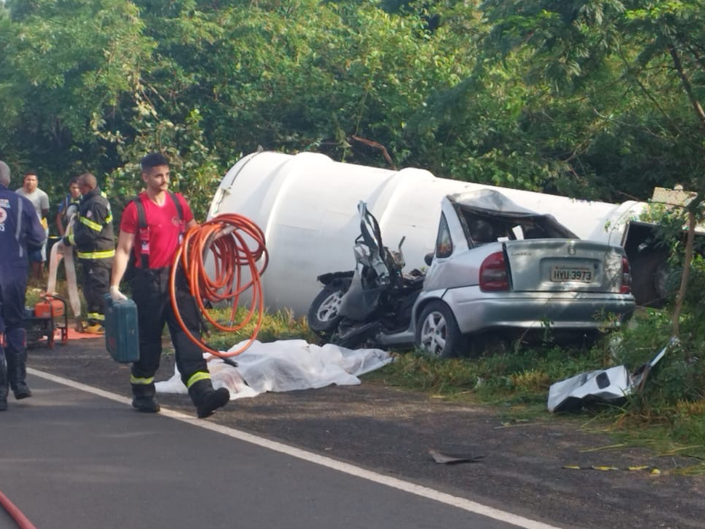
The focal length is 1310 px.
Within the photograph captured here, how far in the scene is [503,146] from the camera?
19.7m

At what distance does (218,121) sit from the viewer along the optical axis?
2365 cm

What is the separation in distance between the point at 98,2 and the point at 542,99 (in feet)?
41.9

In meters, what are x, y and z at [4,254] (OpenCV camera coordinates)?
(-2.80, -0.08, 10.74)

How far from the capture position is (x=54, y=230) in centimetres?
2262

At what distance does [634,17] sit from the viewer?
32.9 feet

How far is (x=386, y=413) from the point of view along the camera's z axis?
33.9 ft

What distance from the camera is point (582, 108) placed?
546 inches

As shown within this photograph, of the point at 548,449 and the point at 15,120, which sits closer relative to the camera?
the point at 548,449

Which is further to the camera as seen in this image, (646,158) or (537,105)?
(537,105)

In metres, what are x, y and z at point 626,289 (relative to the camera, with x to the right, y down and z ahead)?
(2.65, 0.24, 12.51)

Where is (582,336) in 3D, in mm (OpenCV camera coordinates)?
(2219, 695, 12489)

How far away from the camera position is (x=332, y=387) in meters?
11.8

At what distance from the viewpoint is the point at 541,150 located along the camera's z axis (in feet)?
56.0

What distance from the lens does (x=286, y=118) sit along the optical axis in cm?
2301

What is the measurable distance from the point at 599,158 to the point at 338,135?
20.5 ft

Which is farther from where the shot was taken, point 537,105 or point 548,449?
point 537,105

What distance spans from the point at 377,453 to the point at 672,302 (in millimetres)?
3412

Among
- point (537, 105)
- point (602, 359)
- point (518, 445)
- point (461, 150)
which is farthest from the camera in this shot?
point (461, 150)

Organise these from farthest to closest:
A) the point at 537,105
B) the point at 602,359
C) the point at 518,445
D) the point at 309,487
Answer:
the point at 537,105 → the point at 602,359 → the point at 518,445 → the point at 309,487

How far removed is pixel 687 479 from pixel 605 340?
414 cm

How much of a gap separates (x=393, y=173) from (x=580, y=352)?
17.3ft

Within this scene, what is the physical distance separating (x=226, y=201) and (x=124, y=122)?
7041 mm
